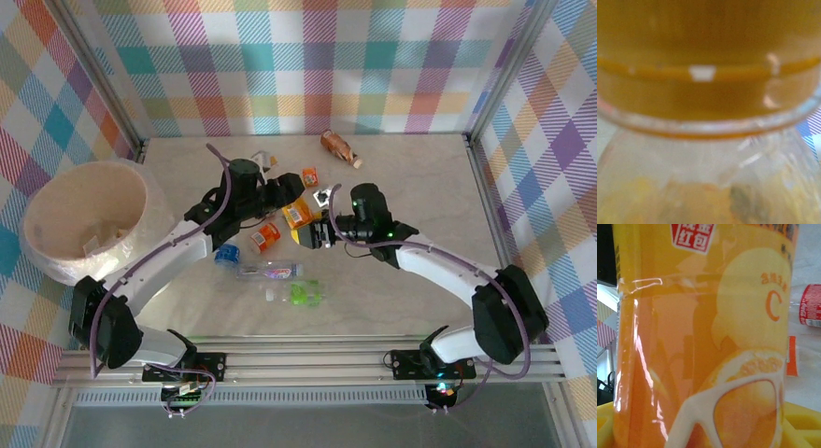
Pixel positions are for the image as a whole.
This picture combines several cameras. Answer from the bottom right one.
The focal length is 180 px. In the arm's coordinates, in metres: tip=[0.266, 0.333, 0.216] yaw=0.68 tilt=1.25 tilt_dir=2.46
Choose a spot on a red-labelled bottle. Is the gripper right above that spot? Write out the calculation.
Red-labelled bottle: pixel (820, 305)
Spot straight below the gripper: (694, 405)
Error right in the picture: about 0.110 m
Error up in the picture: about 0.155 m
Picture right, in the arm's axes = (cos(yaw), sin(yaw)) = (cos(0.68), sin(0.68)) = (0.778, 0.629)
Picture up, in the arm's axes = (-sin(yaw), cos(yaw)) = (-0.629, 0.778)
Move = error right * picture right + error up * picture up = 0.110 * (0.778, 0.629) + 0.155 * (-0.629, 0.778) = (-0.012, 0.190) m
New position = tip + move = (0.266, 0.333) + (-0.012, 0.190) = (0.254, 0.523) m
Length of the move = sqrt((-0.012)^2 + 0.190^2) = 0.190 m
Lined up (within 0.02 m)? 0.190 >= 0.02, so no
